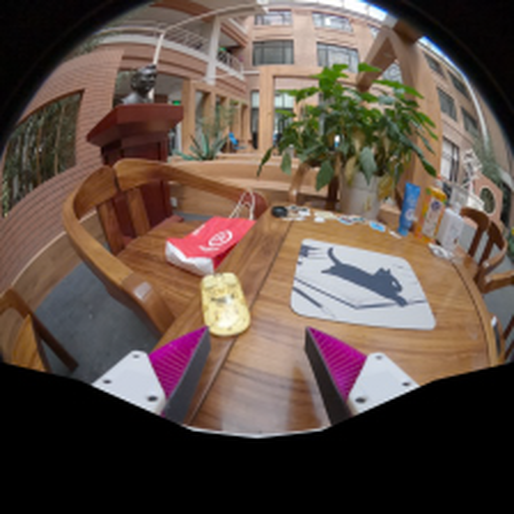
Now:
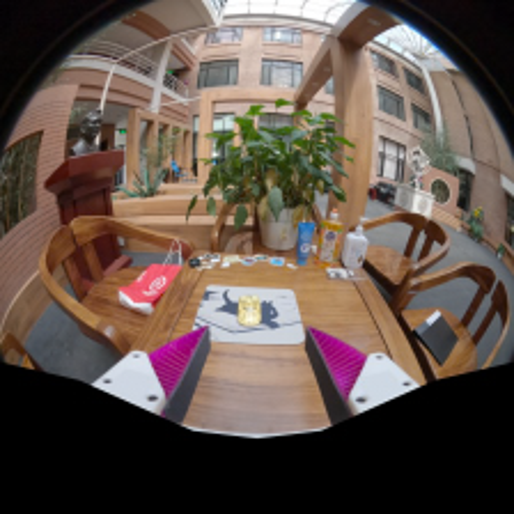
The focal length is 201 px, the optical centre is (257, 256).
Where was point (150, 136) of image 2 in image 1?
[206, 106]
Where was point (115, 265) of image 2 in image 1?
[165, 222]
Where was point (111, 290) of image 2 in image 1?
[156, 244]
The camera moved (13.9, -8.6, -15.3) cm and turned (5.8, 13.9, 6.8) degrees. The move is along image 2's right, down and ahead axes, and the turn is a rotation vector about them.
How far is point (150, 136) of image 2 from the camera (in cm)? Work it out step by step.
In image 1: (206, 106)
Lens distortion: too large to triangulate
Depth by eye: about 481.5 cm
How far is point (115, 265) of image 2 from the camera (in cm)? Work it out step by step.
In image 1: (165, 222)
Lens distortion: too large to triangulate
Depth by eye: about 148.3 cm
